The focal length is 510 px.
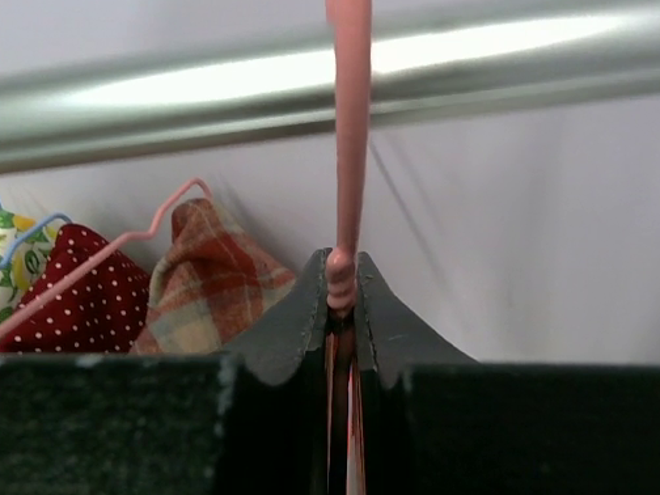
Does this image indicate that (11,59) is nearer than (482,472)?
No

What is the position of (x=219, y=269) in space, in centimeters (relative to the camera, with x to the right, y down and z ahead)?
(-7.7, 1.5, 36.0)

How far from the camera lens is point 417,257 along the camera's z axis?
15.52 inches

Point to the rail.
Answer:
(572, 43)

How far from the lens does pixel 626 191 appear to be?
1.054ft

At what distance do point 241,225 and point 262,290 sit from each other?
0.059 m

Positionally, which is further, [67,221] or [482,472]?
[67,221]

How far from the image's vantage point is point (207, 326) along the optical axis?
1.107ft

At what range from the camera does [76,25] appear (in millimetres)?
303

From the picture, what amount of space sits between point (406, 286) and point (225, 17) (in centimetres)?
24.6

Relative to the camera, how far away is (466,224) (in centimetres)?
36.3

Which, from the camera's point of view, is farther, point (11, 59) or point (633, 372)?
point (11, 59)

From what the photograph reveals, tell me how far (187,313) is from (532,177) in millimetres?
243

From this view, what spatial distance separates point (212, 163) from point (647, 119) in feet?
0.930

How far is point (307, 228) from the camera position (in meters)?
0.392

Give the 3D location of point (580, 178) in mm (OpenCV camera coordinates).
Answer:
(165, -45, 321)

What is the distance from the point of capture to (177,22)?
0.958ft

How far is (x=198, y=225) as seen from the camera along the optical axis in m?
0.361
